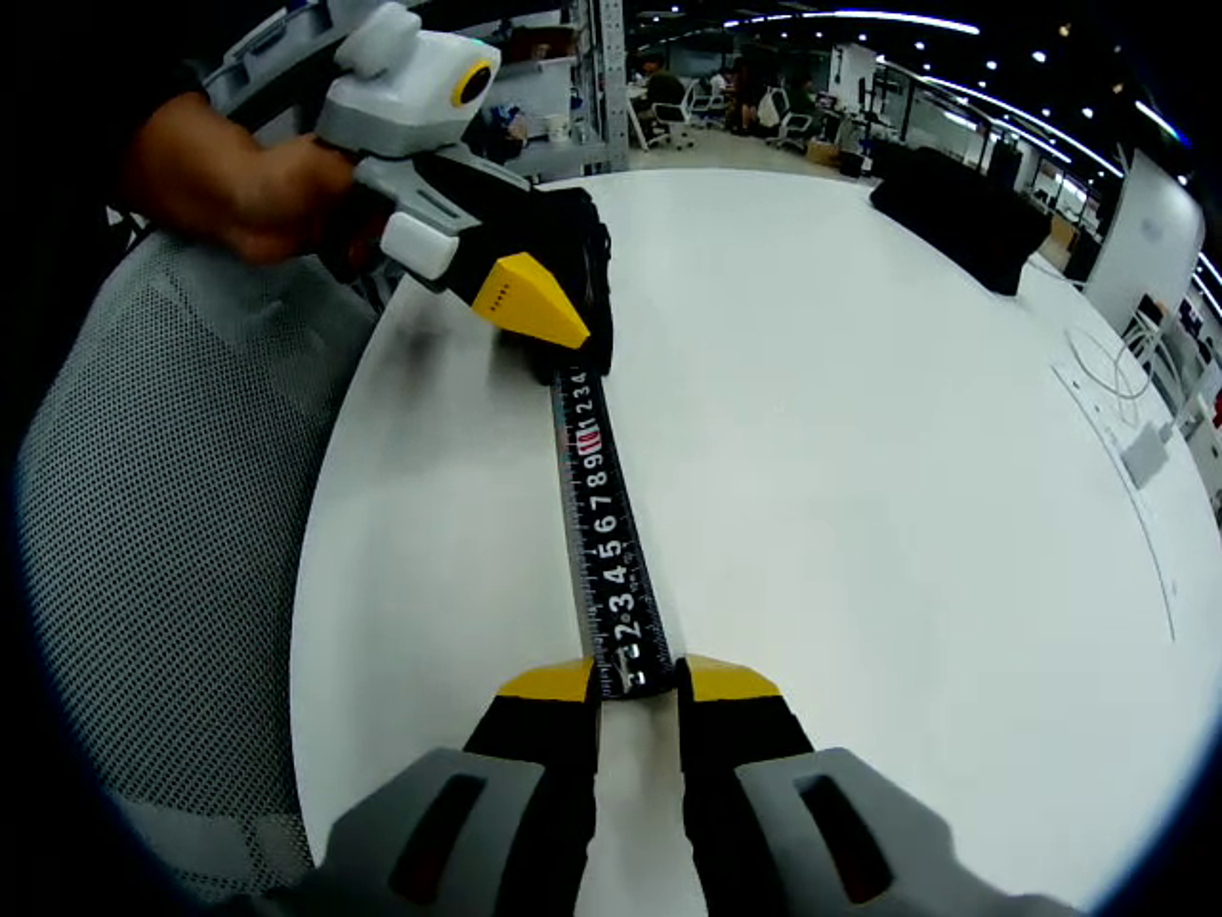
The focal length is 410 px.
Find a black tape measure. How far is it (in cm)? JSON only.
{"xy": [621, 619], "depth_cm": 12.1}
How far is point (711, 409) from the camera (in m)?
0.186
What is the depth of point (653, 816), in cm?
9.4
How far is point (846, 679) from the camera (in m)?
0.115
